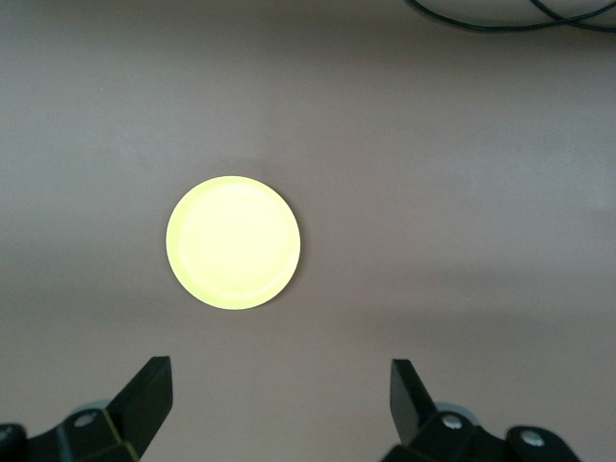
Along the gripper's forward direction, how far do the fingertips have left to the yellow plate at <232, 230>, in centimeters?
about 36.7 cm
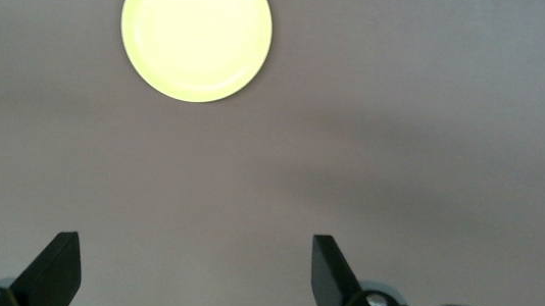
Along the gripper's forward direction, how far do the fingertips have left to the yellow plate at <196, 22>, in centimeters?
about 35.2 cm
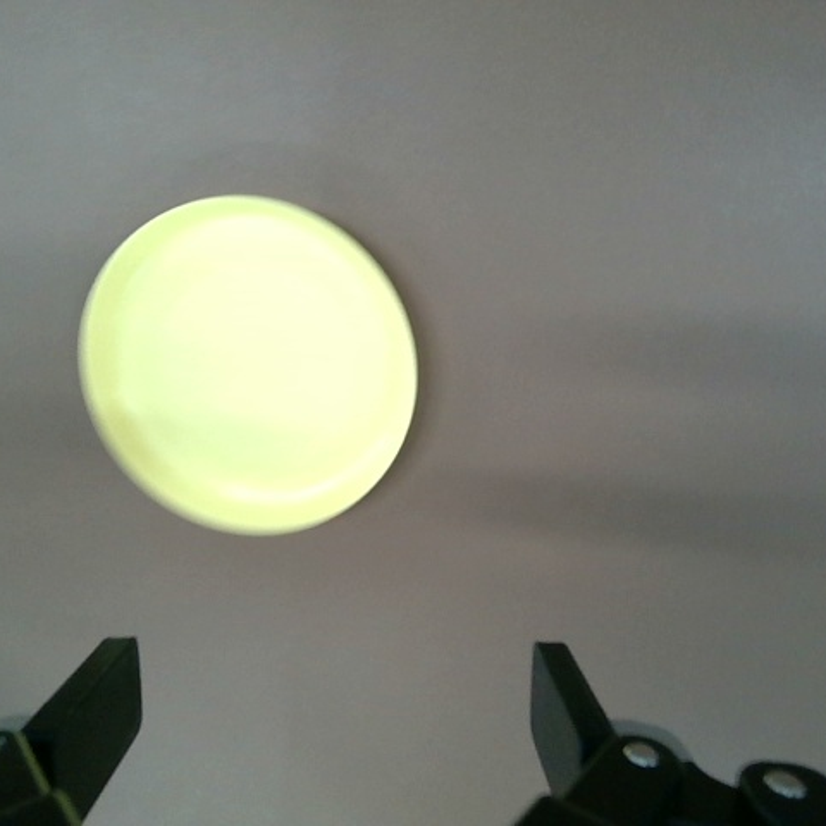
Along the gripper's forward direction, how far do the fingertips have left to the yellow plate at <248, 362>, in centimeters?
about 21.8 cm
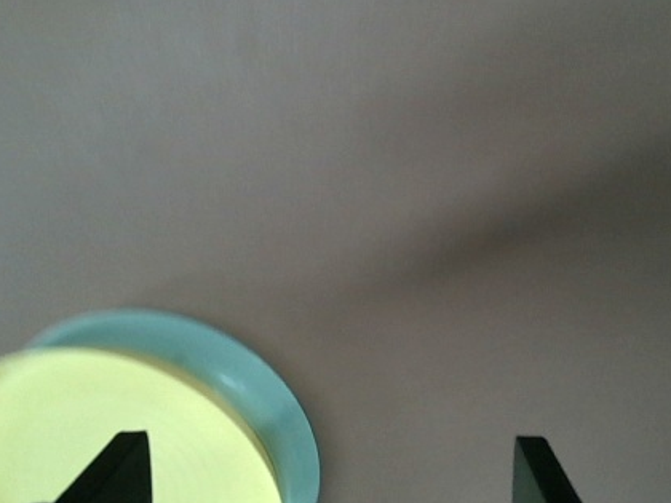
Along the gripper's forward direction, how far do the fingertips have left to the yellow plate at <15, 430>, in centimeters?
about 14.7 cm
